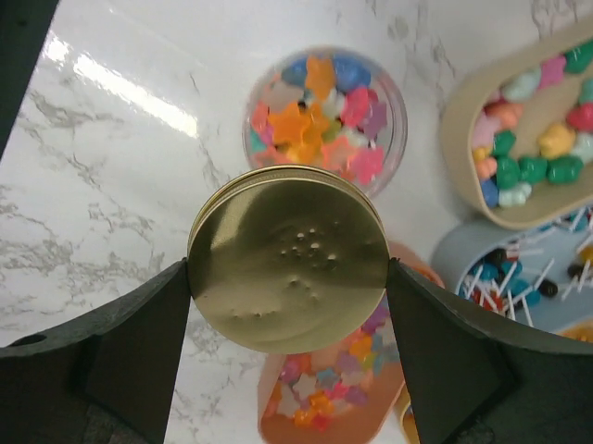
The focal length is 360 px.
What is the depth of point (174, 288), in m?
0.125
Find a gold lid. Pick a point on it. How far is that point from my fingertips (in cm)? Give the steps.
Where the fingertips would meet: pixel (290, 273), depth ≈ 14.9 cm
Gold lid: pixel (289, 250), depth ≈ 14.0 cm
Forward = object depth − fingertip depth = 14.0 − 14.9 = -0.9 cm
Right of the fingertips ≈ 0.0 cm
Down from the fingertips ≈ -1.0 cm
Straight-line distance = √(forward² + right² + down²) = √((-0.9)² + 0.0² + (-1.0)²) = 1.3 cm
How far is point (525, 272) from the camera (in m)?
0.291
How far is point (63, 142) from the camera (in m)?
0.223
